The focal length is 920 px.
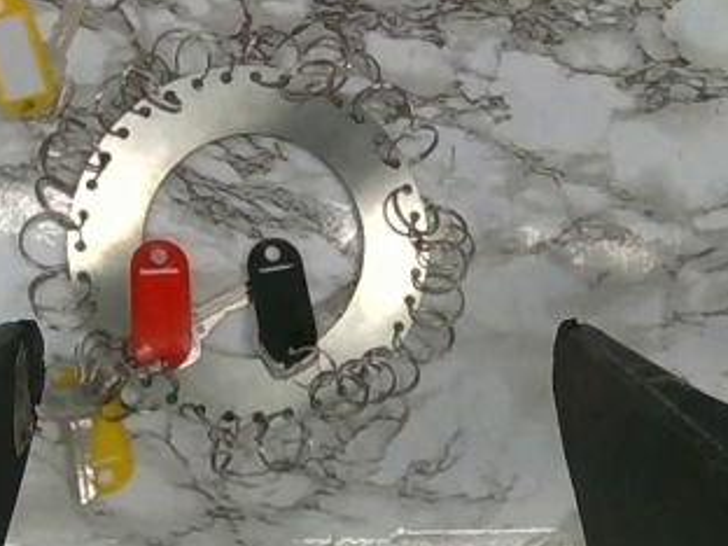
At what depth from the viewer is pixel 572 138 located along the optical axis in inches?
15.51

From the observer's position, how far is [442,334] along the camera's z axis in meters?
0.376

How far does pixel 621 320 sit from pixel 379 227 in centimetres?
11.7

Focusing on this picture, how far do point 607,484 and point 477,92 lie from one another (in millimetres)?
277

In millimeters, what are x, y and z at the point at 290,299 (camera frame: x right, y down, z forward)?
(-29, 10, 353)

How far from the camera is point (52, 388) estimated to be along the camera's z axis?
33.2 centimetres

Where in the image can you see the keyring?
[103, 218]

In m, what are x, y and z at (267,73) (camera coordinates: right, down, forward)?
(-0.038, -0.079, 0.356)

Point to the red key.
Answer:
(157, 304)

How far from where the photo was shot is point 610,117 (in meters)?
0.399

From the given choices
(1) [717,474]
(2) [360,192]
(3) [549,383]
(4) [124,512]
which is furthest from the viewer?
(3) [549,383]

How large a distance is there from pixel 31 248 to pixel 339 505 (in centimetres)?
15.4

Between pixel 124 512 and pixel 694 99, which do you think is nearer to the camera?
pixel 124 512

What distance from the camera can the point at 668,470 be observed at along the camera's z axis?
0.335 ft

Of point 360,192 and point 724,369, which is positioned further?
point 724,369

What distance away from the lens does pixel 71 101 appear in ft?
1.097

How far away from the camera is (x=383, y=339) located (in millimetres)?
369

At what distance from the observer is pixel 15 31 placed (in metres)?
0.329

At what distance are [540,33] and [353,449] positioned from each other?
0.191 metres
